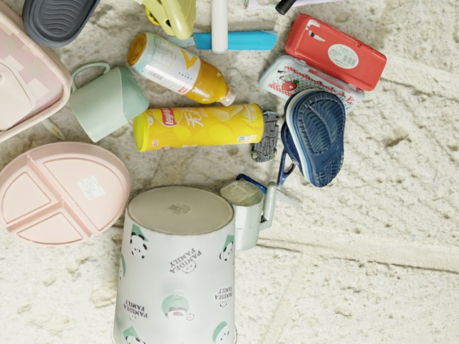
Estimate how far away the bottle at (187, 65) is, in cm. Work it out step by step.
Edges: (130, 45), (235, 97)
Physical size parallel to the image plane ≈ 18.7 cm
Size in the image = √((235 − 130)² + (97 − 45)²) = 117 px
Focal length ≈ 650 px
Distance = focal length × physical size / size in the image = 650 × 18.7 / 117 = 103.9 cm
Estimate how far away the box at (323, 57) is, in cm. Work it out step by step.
Edges: (285, 42), (374, 88)
Physical size parallel to the image plane ≈ 17.4 cm
Size in the image = √((374 − 285)² + (88 − 42)²) = 100 px
Distance = focal length × physical size / size in the image = 650 × 17.4 / 100 = 113.1 cm
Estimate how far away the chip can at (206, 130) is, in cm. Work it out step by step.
Edges: (133, 130), (264, 120)
Physical size parallel to the image plane ≈ 22.0 cm
Size in the image = √((264 − 133)² + (130 − 120)²) = 131 px
Distance = focal length × physical size / size in the image = 650 × 22.0 / 131 = 109.2 cm
